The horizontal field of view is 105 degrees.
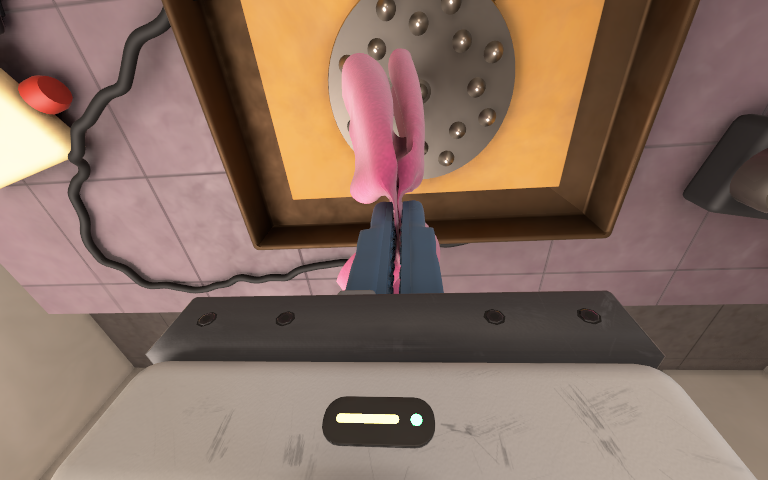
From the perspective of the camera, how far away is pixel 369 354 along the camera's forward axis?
0.207ft

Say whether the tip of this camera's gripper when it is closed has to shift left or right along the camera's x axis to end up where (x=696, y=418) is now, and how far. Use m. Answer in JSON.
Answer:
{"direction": "right", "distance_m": 0.042}

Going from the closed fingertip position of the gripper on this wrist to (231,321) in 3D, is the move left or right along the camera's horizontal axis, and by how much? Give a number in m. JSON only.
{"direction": "left", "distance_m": 0.046}

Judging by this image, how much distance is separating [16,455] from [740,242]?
2.739 meters

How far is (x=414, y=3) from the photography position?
318 millimetres

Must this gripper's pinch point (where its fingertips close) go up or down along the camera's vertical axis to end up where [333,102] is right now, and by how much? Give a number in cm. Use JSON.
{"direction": "up", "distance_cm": 16.1}

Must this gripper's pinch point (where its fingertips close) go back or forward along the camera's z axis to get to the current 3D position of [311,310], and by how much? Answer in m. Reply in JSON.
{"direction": "back", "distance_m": 0.088}

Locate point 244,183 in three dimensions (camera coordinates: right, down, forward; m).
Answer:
(-0.199, -0.080, 0.423)

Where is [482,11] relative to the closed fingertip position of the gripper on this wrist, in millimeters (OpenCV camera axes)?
(97, -232, 155)

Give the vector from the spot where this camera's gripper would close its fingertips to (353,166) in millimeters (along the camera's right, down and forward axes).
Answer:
(-53, -95, 269)

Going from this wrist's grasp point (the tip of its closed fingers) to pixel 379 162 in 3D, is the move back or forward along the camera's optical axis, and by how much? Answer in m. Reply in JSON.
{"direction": "back", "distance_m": 0.024}

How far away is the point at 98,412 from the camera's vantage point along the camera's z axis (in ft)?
5.884

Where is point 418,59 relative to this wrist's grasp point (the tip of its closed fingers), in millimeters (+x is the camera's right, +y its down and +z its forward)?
(32, -197, 181)

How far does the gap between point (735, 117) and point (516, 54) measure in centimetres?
30.9

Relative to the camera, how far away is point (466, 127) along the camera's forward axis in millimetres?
381

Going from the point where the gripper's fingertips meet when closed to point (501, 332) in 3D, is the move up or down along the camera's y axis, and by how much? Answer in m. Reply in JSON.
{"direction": "down", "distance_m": 0.033}

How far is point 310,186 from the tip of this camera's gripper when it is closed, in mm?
321

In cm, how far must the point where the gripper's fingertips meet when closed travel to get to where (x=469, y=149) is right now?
27.7

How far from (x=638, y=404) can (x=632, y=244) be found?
0.579m

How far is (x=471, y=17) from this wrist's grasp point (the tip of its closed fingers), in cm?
29.1
